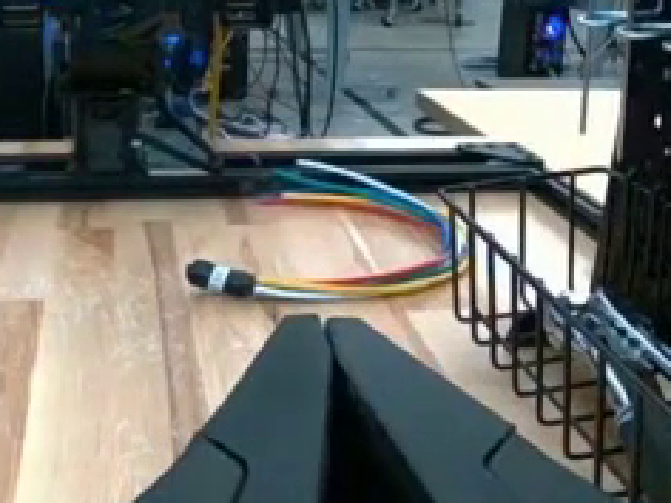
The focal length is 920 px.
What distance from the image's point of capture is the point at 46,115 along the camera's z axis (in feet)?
3.472

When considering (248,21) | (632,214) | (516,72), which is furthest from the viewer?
(516,72)

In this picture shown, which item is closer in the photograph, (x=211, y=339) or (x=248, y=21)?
(x=211, y=339)

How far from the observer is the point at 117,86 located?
0.719 meters

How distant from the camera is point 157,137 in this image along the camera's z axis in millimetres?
799

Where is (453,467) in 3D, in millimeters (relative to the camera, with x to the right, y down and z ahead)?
(9, 16, 71)

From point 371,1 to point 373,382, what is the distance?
515.5 centimetres

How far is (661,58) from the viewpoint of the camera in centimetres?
48.2

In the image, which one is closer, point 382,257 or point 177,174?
point 382,257

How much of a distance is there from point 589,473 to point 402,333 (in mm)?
148

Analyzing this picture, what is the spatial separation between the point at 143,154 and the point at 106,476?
412 millimetres

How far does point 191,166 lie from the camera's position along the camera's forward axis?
784 millimetres

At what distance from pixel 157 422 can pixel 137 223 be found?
0.903 ft

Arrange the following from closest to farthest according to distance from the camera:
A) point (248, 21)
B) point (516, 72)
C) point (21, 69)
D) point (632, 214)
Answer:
point (632, 214) → point (248, 21) → point (21, 69) → point (516, 72)

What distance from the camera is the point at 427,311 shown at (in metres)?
0.579

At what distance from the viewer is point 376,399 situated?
83 mm

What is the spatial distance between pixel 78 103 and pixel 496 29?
4.636 meters

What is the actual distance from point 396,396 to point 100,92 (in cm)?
68.0

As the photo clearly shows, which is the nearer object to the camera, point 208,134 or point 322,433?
point 322,433

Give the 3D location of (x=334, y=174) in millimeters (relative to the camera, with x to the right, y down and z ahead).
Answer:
(-3, -66, 779)

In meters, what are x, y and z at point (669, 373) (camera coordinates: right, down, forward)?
(0.153, 0.056, 0.447)

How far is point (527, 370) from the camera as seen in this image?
0.513m

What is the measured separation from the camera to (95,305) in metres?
0.556
